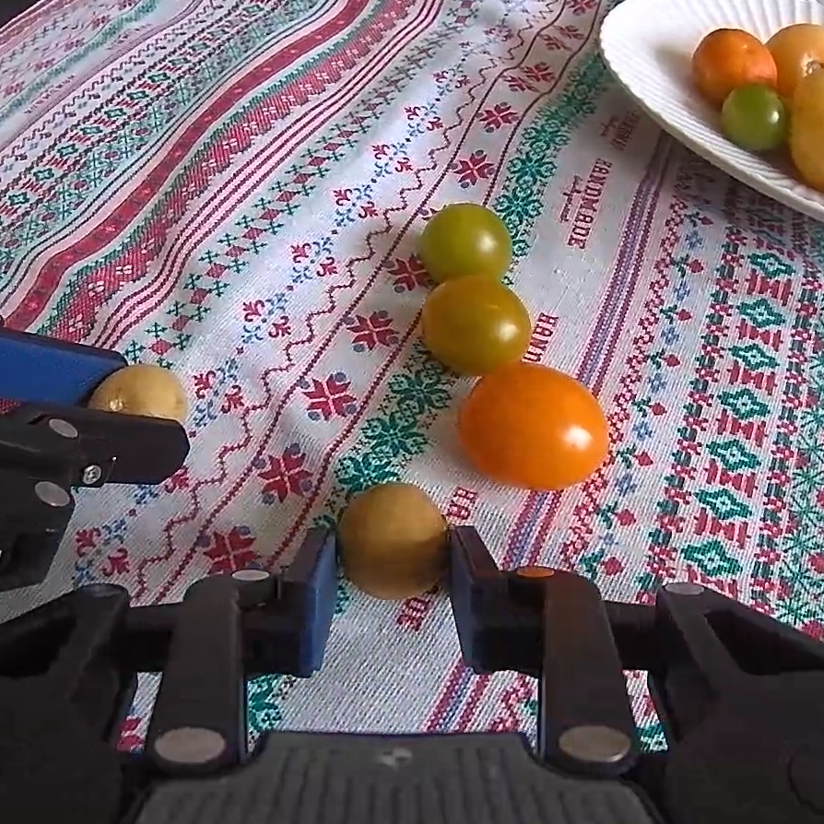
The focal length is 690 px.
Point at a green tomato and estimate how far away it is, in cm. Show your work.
Pixel: (465, 240)
Edges: (419, 246), (509, 237)
Apparent size = sqrt((509 - 419)^2 + (246 - 237)^2) = 90 px
Actual size: about 2.8 cm
Distance = focal length * actual size / apparent size = 690 * 2.8 / 90 = 21.5 cm
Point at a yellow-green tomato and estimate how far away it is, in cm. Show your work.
Pixel: (476, 323)
Edges: (425, 344), (522, 304)
Apparent size = sqrt((522 - 425)^2 + (344 - 304)^2) = 105 px
Actual size: about 3.0 cm
Distance = focal length * actual size / apparent size = 690 * 3.0 / 105 = 19.7 cm
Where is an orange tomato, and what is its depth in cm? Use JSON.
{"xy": [731, 56], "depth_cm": 23.4}
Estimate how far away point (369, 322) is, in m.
0.216
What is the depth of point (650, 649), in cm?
8.8
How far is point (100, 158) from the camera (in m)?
0.284
